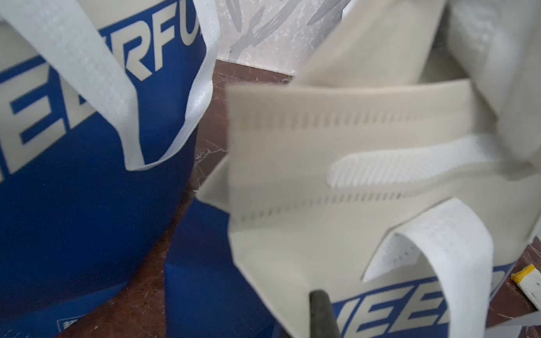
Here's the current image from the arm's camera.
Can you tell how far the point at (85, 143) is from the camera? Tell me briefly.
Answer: In this image, the depth of the point at (85, 143) is roughly 141 mm.
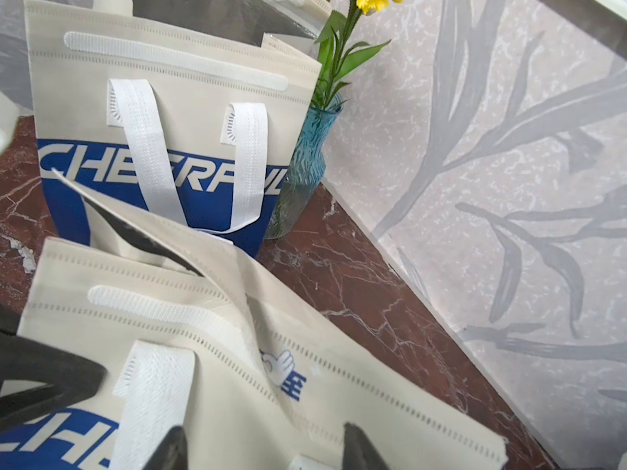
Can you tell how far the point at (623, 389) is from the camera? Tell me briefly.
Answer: In this image, the depth of the point at (623, 389) is roughly 494 mm.
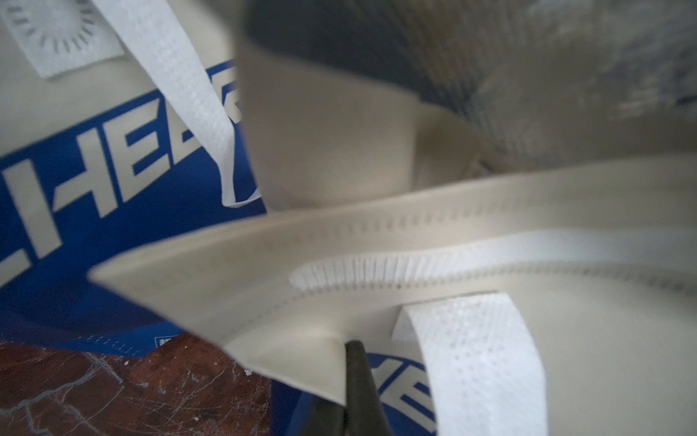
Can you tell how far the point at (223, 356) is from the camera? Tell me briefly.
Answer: In this image, the depth of the point at (223, 356) is roughly 207 mm.
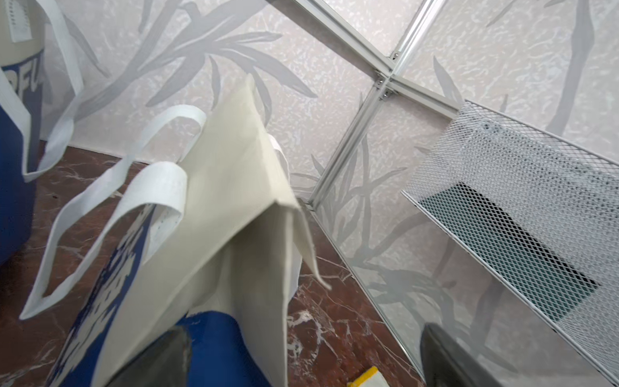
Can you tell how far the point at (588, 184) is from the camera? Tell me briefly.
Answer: In this image, the depth of the point at (588, 184) is roughly 367 mm.
